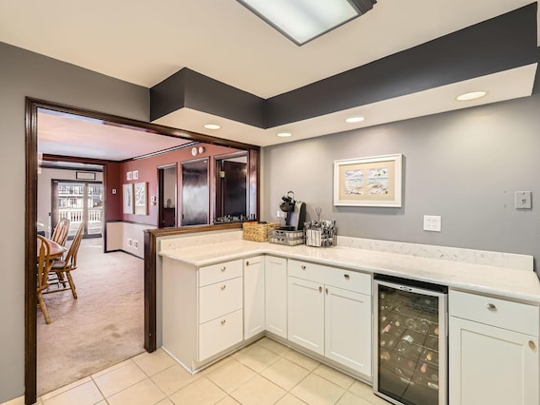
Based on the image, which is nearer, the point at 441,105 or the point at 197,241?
the point at 441,105

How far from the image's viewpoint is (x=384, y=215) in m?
2.42

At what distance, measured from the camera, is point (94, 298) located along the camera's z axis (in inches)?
145

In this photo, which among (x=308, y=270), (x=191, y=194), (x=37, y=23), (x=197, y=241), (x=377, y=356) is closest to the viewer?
(x=37, y=23)

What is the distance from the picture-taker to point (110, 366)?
86.5 inches

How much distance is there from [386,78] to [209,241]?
2.16 m

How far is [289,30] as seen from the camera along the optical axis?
1.48 metres

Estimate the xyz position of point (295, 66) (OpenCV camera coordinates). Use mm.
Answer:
(188, -1026, 1998)

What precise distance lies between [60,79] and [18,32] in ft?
1.11

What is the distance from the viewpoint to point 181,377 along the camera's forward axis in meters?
2.06

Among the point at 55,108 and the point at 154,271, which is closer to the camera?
the point at 55,108

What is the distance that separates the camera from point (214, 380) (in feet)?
6.63

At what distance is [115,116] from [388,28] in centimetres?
208

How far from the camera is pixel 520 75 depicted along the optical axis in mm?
1507

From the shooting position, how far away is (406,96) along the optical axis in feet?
5.89

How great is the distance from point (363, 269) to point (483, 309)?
0.67 m

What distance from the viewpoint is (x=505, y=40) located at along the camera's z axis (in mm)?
1451

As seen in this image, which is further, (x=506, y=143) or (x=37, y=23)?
(x=506, y=143)

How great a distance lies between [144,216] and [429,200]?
18.8 feet

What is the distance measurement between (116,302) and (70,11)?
3.33 metres

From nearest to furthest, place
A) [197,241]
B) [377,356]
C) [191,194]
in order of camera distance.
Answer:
[377,356], [197,241], [191,194]

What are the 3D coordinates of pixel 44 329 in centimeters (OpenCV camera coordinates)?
(-242, 136, 282)

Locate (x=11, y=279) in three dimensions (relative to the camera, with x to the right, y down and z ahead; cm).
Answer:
(-169, 50, 173)
